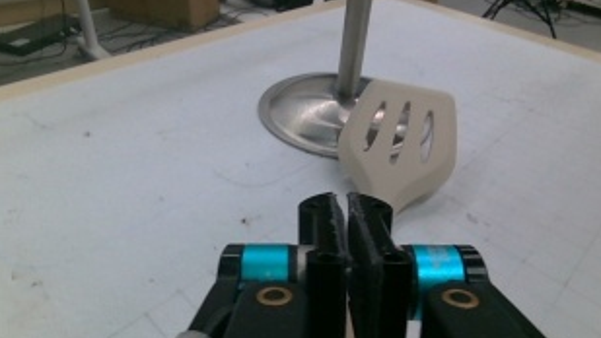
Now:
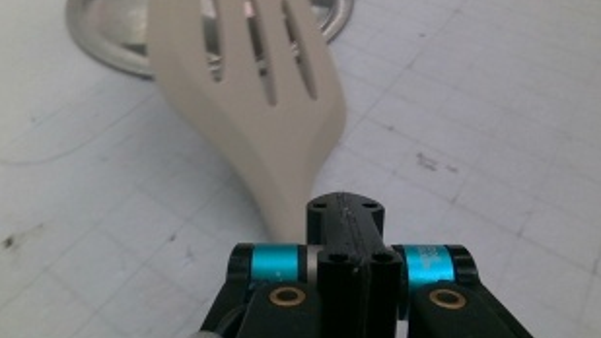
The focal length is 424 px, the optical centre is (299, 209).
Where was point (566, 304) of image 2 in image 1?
[547, 296]
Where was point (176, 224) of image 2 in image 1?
hidden
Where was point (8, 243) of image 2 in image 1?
[243, 221]
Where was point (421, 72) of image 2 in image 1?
[472, 172]
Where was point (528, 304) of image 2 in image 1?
[525, 293]
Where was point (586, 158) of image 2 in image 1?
[569, 230]
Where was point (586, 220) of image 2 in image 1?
[564, 261]
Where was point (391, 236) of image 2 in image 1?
hidden
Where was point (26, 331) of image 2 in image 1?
hidden
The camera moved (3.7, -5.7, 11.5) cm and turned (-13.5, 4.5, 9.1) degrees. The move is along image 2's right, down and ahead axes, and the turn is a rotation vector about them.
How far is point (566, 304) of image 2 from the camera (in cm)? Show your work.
Same point in image 1: (547, 296)
Lens distortion: small
Without the rotation = (547, 296) rotated by (13.5, -4.5, -9.1) degrees = (504, 158)
Shift in y = 158 − 304 = -146 px
Pixels from centre = 158 − 209 = -51 px
Depth = (focal length × move down − pixels from centre × move ahead) / shift = (424 × (-5.7) − (-51) × 11.5) / (-146) = (-2416.8 − (-586.5)) / (-146) = -1830.3 / (-146) = 12.5 cm
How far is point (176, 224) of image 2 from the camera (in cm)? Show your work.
Same point in image 1: hidden, so can't triangulate
Depth ≈ 14.2 cm
